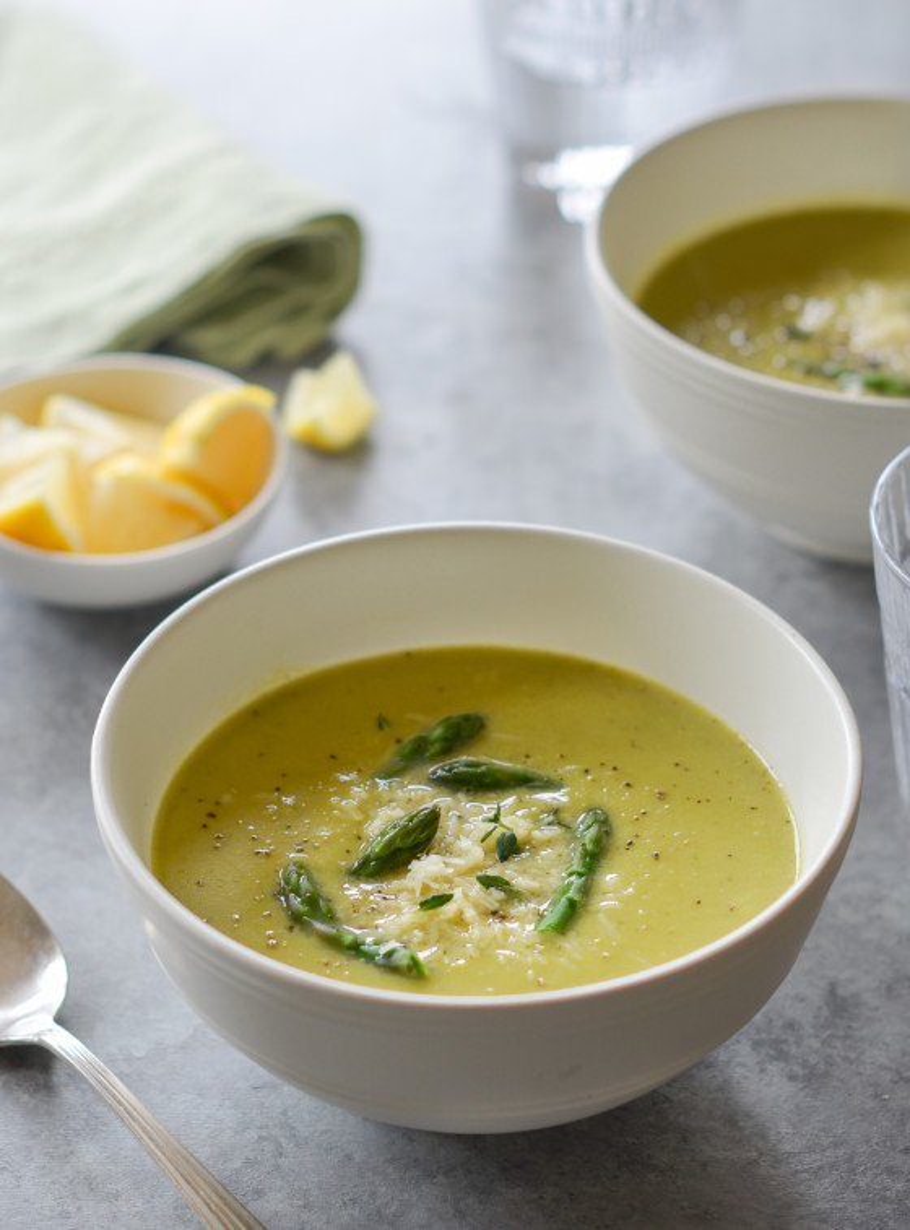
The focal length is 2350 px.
The real-world length of the green asparagus soup seen at column 475, row 822 comes to approximately 143 mm.
Along the camera's viewing axis, the green asparagus soup seen at column 475, row 822 is 531 mm out.
Of the bowl rim seen at column 460, row 1003 and the lemon wedge seen at column 142, row 506, the camera is farther from the lemon wedge.
Lengthwise, the bowl rim seen at column 460, row 1003 comes in at around 150 mm.
